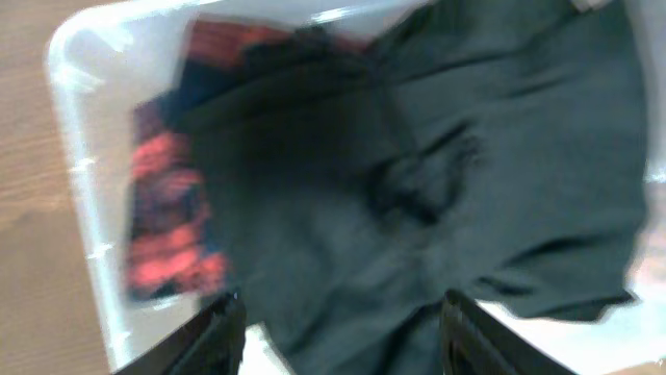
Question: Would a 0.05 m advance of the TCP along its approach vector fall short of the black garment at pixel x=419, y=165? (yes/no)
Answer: yes

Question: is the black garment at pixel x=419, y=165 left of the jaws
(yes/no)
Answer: no

